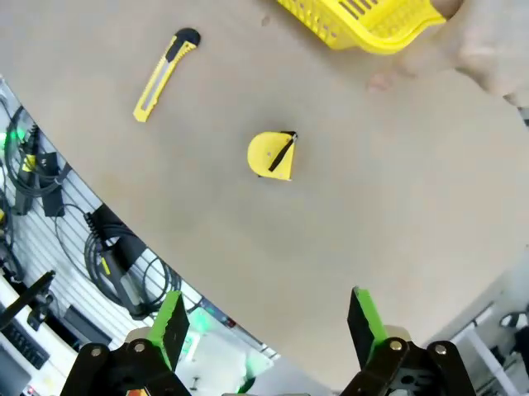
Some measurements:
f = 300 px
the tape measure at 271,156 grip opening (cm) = 5.8
